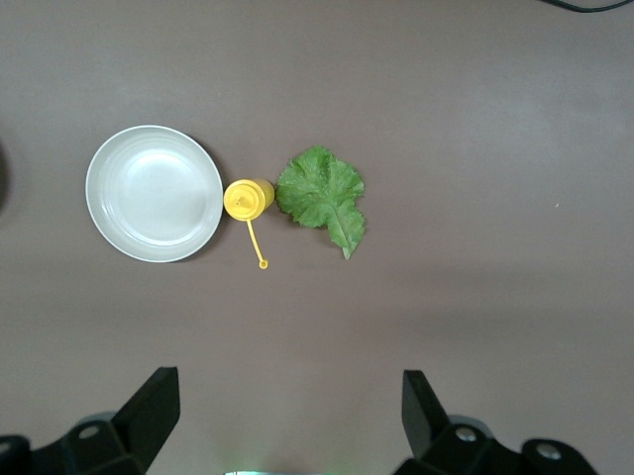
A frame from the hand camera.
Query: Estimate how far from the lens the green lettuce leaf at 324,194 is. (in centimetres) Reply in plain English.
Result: Estimated at 56.8cm.
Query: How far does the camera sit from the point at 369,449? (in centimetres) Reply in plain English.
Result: Approximately 66.4cm.
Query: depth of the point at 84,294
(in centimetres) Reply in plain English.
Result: About 60.5cm.
